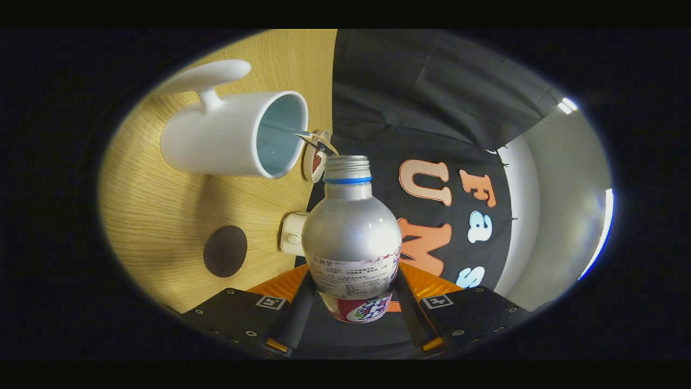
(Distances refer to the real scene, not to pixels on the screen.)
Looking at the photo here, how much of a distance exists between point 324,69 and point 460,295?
587 millimetres

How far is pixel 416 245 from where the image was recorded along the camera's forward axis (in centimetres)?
76.5

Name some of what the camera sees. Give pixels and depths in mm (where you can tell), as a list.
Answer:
- wooden bench [162,216]
- dark round coaster [225,250]: 203 mm
- silver bottle [351,237]: 92 mm
- white cup [227,137]

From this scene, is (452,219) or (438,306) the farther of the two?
(452,219)

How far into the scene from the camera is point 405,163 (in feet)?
2.79

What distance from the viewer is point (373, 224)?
9.7 cm

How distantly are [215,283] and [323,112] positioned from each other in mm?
609

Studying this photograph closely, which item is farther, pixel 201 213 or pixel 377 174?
pixel 377 174

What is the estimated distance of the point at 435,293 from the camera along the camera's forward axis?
0.09 meters

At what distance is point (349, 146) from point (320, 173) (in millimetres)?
304

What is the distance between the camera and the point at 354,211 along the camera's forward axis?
3.88 inches

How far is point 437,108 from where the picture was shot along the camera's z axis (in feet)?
2.20

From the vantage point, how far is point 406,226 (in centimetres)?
78.8

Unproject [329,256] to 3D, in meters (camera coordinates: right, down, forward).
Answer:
(-0.012, 0.036, 0.095)

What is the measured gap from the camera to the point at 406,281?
105 millimetres

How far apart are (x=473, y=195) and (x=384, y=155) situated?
1.834 feet

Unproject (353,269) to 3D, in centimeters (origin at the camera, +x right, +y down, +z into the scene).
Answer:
(0.1, 4.5, 9.5)
